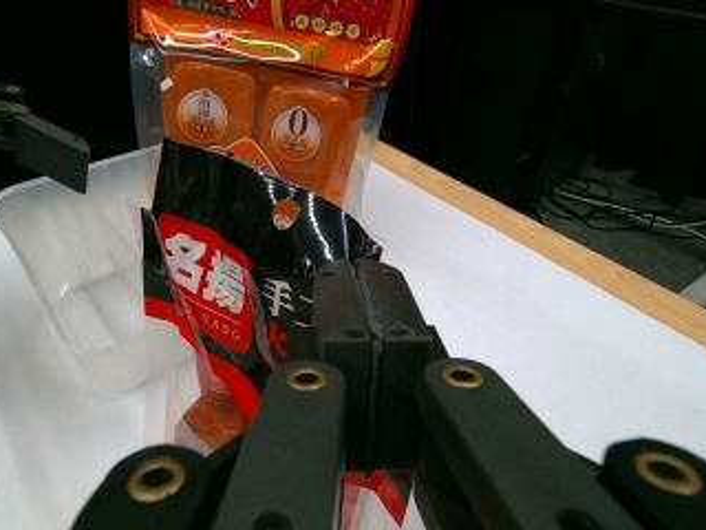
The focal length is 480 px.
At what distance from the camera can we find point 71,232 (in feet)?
1.130

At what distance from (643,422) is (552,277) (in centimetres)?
13.8

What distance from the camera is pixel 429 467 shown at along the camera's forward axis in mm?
73

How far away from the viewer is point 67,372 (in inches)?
11.92

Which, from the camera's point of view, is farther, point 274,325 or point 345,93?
point 345,93

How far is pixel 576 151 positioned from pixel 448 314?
1.724m

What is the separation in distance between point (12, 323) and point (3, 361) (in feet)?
0.118

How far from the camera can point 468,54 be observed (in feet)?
4.971

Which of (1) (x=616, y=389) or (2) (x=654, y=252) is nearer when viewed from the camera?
(1) (x=616, y=389)

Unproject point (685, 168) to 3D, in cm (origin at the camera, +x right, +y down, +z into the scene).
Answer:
(123.5, -35.9, 189.3)

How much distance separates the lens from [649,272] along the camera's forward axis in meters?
1.580

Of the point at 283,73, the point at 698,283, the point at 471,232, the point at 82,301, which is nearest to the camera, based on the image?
the point at 283,73

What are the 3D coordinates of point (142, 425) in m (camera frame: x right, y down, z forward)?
(-0.128, 0.097, 0.279)

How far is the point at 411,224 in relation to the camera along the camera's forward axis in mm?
469

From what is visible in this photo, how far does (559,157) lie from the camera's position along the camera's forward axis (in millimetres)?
1705

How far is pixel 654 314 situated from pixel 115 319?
16.76 inches

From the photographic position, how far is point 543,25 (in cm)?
138.1
